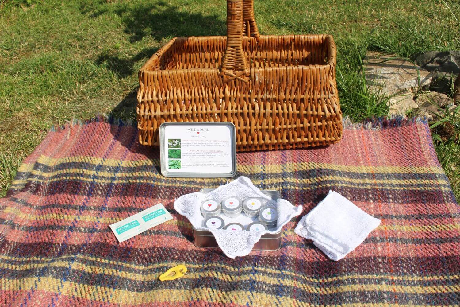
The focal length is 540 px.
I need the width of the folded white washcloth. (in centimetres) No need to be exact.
12cm
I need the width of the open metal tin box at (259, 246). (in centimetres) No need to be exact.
15cm
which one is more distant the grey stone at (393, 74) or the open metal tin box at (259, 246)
the grey stone
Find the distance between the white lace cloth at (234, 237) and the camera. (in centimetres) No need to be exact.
91cm
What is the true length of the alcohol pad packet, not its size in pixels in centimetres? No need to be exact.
11cm
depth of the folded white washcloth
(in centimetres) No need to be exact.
94cm
